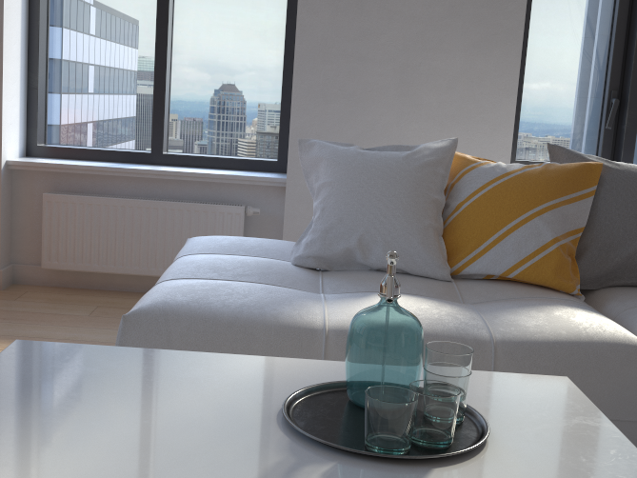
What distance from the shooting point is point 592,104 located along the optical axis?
4264 mm

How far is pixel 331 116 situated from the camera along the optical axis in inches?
149

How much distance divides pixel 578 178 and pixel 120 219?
2.09 metres

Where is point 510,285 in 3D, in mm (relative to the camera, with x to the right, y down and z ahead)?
(583, 140, 2594)

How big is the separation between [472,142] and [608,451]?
2.63 metres

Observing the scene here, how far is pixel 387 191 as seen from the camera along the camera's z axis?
2.67m

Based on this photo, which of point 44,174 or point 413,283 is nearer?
point 413,283

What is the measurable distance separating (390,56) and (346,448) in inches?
110

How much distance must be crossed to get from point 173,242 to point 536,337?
85.6 inches

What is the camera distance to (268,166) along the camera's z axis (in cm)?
415

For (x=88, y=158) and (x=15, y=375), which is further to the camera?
(x=88, y=158)

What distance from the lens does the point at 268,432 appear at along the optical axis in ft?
4.20

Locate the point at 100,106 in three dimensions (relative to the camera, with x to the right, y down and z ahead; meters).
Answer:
(-1.10, -0.67, 4.21)

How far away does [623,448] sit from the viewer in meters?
1.33

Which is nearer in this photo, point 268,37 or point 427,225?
point 427,225

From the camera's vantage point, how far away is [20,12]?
12.8 feet

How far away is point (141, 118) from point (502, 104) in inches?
69.5

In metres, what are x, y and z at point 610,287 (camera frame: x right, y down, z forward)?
(0.92, 0.15, 2.72)

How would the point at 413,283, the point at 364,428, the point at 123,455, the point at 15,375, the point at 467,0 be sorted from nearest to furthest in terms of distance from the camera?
the point at 123,455 < the point at 364,428 < the point at 15,375 < the point at 413,283 < the point at 467,0

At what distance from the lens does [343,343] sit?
2062 millimetres

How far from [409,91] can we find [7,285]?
6.81 feet

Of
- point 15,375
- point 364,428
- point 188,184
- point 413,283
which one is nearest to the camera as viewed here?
point 364,428

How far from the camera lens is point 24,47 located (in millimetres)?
3990
